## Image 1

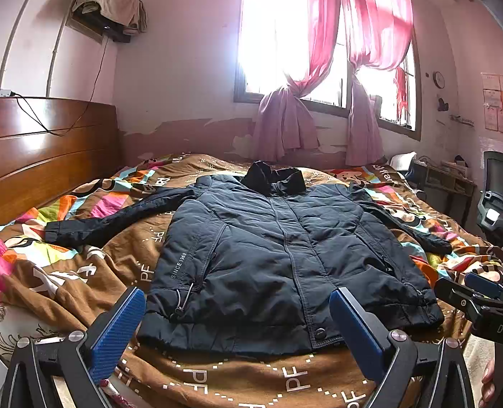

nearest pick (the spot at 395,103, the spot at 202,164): spot at 202,164
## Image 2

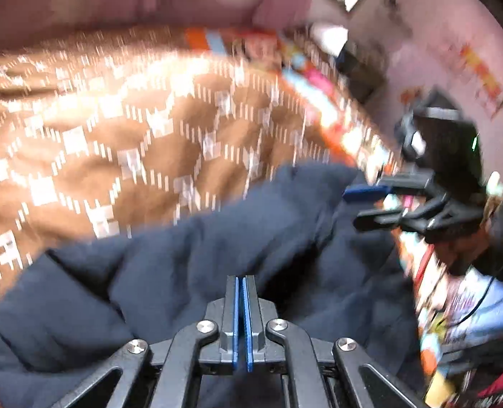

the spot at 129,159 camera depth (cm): 22.4
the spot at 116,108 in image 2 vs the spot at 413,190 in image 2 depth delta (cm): 7.0
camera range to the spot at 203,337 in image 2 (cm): 6.7
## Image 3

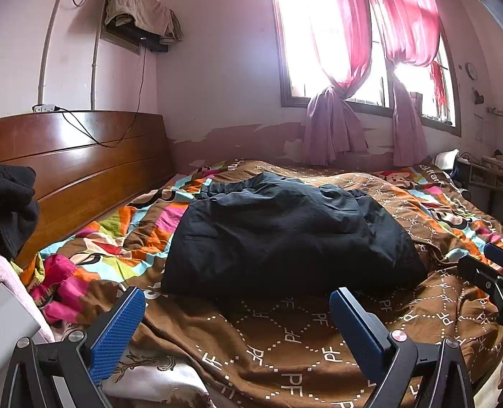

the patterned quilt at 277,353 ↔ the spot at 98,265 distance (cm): 37.9
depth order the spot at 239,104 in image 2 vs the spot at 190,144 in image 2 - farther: spot at 239,104 in image 2
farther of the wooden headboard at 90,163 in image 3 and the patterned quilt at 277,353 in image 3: wooden headboard
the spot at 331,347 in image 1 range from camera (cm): 21.5
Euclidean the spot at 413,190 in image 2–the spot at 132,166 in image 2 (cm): 29.0
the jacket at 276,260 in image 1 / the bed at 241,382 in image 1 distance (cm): 20.2
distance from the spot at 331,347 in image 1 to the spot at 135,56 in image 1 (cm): 195.8
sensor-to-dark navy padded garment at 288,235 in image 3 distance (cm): 36.6
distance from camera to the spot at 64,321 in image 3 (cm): 19.6
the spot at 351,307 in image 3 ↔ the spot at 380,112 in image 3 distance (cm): 180.7
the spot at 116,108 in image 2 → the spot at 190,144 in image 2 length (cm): 11.8
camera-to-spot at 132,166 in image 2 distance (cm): 22.4
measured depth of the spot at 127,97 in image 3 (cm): 112.7
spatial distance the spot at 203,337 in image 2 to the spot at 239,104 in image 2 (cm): 33.4
